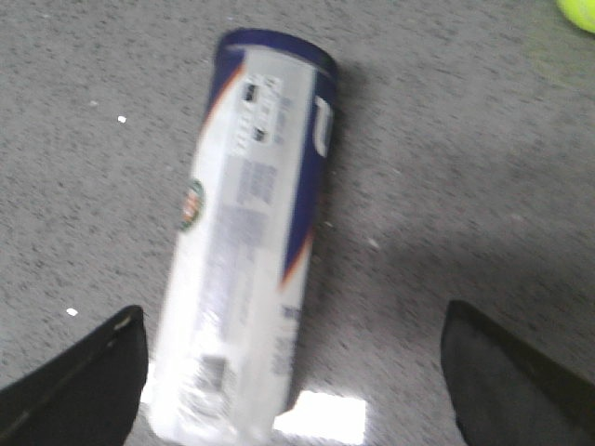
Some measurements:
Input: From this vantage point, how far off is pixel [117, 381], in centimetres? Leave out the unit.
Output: 9.7
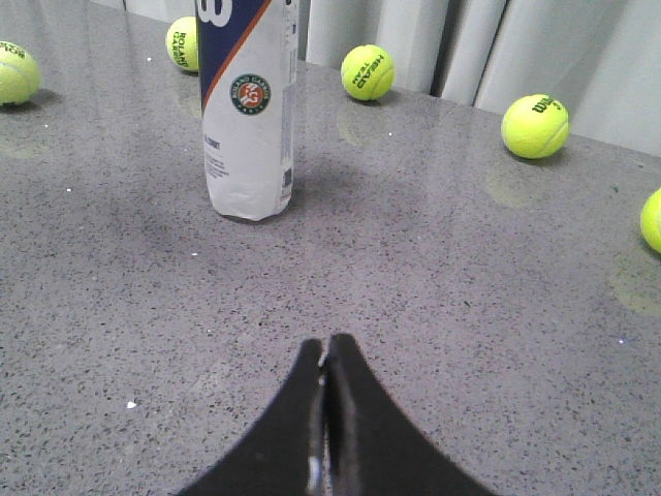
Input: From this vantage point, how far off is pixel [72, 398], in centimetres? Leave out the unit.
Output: 29.0
